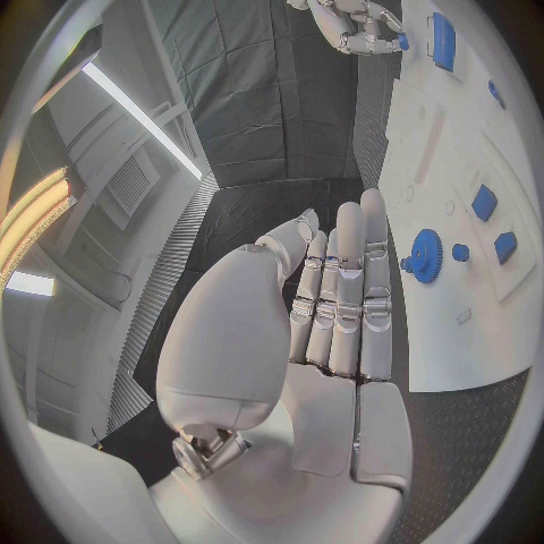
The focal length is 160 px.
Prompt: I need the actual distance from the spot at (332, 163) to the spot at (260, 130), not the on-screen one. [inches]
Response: about 24 inches

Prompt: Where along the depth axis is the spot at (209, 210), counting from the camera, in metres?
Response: about 1.31 metres

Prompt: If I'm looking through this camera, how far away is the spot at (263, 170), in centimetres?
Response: about 122 centimetres

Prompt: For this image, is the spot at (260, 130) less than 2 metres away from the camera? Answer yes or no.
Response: yes

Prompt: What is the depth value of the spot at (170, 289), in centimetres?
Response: about 106 centimetres

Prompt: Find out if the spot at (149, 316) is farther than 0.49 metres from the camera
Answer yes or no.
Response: yes

